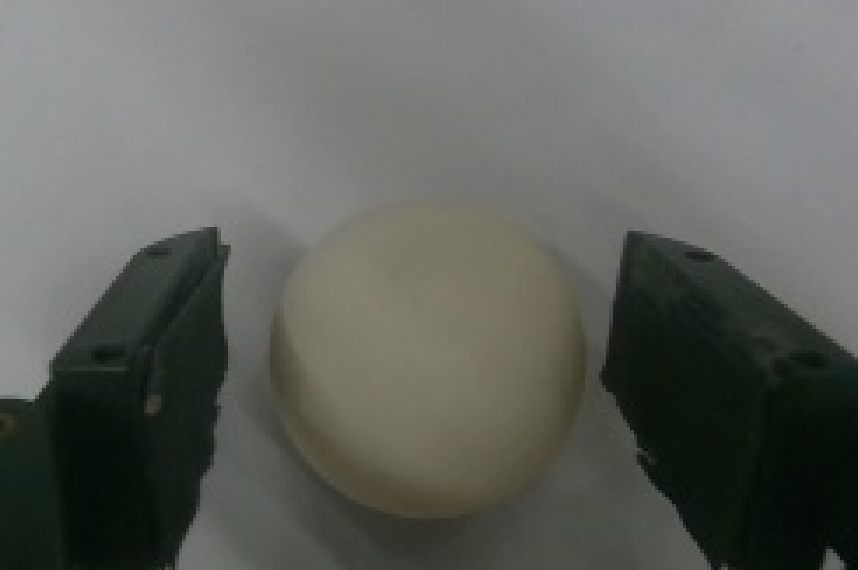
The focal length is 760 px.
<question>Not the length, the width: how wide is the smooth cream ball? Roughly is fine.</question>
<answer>0.04m</answer>
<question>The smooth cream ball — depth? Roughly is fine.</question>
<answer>0.09m</answer>
